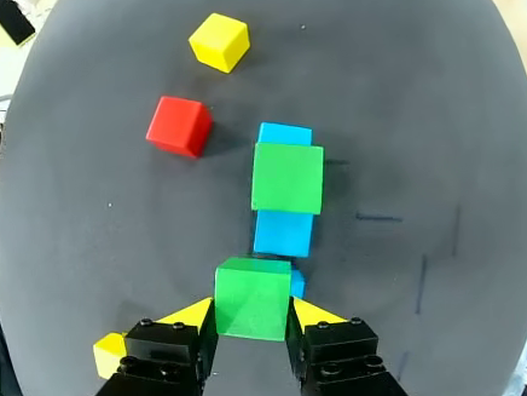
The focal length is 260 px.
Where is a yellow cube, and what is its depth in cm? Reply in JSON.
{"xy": [219, 41], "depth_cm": 14.3}
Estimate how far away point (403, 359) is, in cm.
15.6
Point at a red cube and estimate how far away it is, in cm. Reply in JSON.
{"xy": [181, 122], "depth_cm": 14.3}
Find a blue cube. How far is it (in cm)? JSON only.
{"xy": [283, 234], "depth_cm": 13.7}
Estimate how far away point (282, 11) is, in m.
0.17
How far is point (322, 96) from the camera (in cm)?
16.8
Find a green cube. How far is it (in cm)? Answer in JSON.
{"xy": [285, 168], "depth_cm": 10.9}
